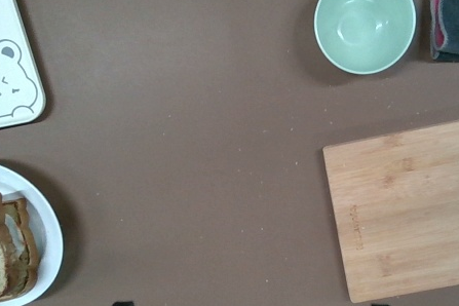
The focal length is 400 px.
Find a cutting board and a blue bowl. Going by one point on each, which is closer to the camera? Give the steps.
Cutting board: pixel (420, 203), depth ≈ 55.6 cm
Blue bowl: pixel (366, 8), depth ≈ 49.6 cm
Comparison: 49.6 < 55.6
Answer: blue bowl
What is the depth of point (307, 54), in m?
0.530
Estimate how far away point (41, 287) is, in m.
0.575
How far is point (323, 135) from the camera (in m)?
0.552
